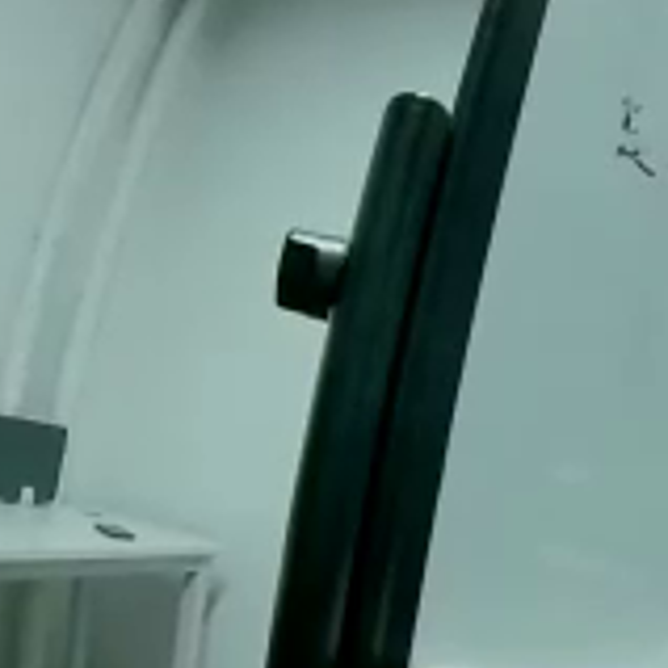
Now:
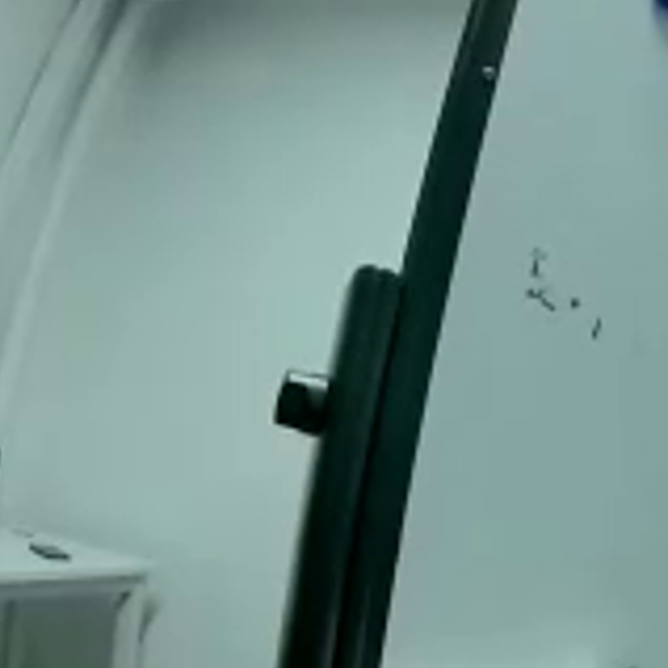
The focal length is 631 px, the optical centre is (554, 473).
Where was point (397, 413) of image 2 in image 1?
[440, 295]
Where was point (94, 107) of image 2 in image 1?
[159, 92]
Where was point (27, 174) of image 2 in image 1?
[93, 159]
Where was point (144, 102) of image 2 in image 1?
[209, 87]
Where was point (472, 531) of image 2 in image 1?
[542, 462]
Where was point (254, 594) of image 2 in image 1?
hidden
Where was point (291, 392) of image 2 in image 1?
[296, 258]
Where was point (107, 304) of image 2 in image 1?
[174, 287]
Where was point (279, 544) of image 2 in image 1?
hidden
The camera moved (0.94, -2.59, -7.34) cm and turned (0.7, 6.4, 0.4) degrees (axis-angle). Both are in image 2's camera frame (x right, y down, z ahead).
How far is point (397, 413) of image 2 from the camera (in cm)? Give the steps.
In image 1: (440, 295)
Lens distortion: small
With the camera's turn undone = (440, 295) rotated by (-0.7, -6.4, -0.4) degrees = (365, 300)
Shift in y = 300 - 413 = -113 px
Pixels from centre = 300 - 473 = -173 px
Depth = (focal length * move down - pixels from centre * move ahead) / shift = (631 * (-2.59) - (-173) * (-7.34)) / (-113) = (-1634.29 - 1269.82) / (-113) = -2904.11 / (-113) = 25.7 cm
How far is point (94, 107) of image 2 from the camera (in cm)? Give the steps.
In image 1: (159, 92)
Lens distortion: too large to triangulate
Estimated depth ~ 172.9 cm
